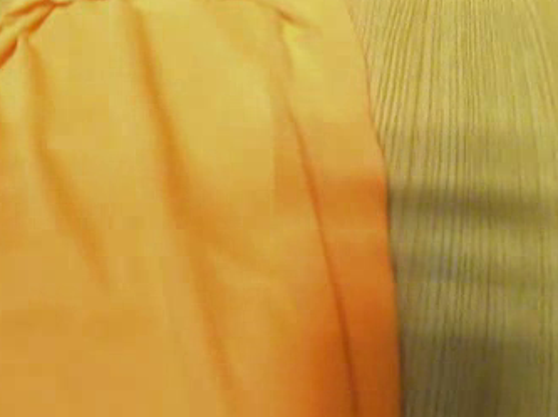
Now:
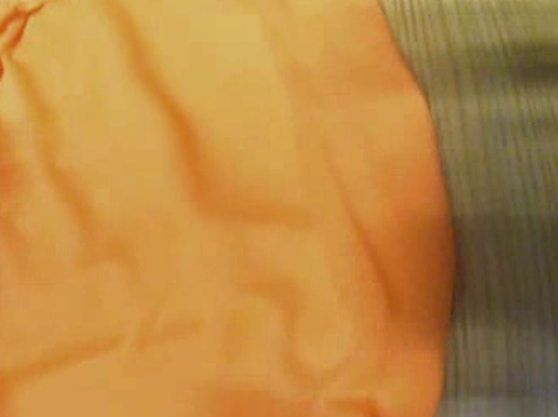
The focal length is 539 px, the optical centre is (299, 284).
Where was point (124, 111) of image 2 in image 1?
[109, 125]
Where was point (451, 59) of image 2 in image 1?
[410, 157]
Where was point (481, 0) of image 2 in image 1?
[456, 114]
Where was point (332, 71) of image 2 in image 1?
[304, 142]
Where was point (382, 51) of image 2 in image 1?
[357, 134]
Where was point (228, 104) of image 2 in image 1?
[203, 146]
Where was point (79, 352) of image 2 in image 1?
out of view
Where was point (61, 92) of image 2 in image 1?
[56, 90]
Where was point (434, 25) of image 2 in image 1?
[406, 123]
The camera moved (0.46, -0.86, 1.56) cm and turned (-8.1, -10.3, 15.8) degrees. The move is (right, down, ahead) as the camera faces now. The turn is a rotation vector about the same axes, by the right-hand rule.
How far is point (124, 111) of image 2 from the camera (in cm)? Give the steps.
In image 1: (109, 125)
Lens distortion: too large to triangulate
Estimated depth ~ 21.0 cm
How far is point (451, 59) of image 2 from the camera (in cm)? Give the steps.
In image 1: (410, 157)
Lens distortion: too large to triangulate
Estimated depth ~ 16.7 cm
